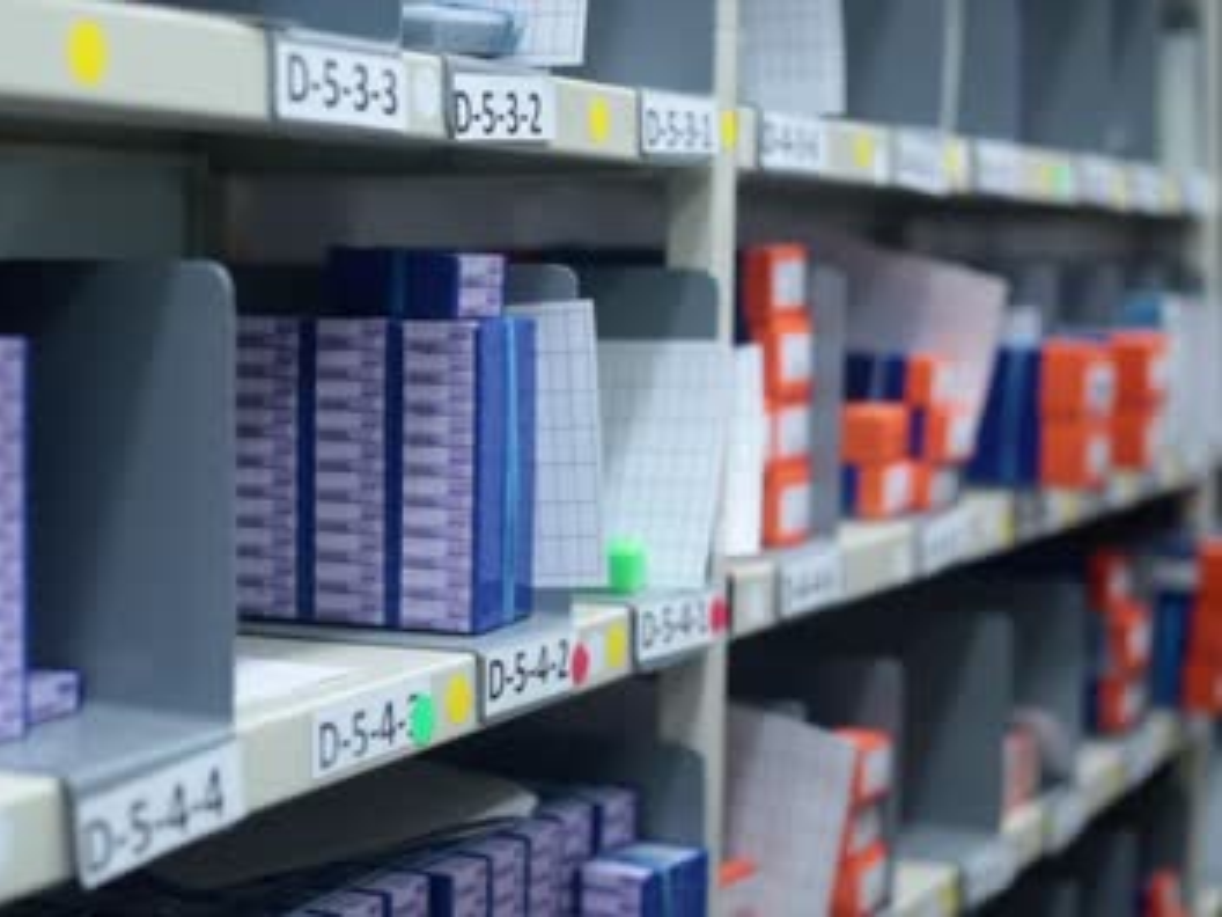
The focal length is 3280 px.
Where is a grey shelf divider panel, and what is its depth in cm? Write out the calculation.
Pixel: (119, 505)
Edges: (98, 269), (147, 769)
Size in the image = sqrt((147 - 98)^2 + (769 - 269)^2) = 502 px
Actual size: about 24.0 cm
Distance from the camera = focal length * actual size / size in the image = 3280 * 24.0 / 502 = 156.8 cm
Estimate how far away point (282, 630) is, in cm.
181.8
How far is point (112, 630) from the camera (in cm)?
158.0
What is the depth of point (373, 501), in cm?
179.5
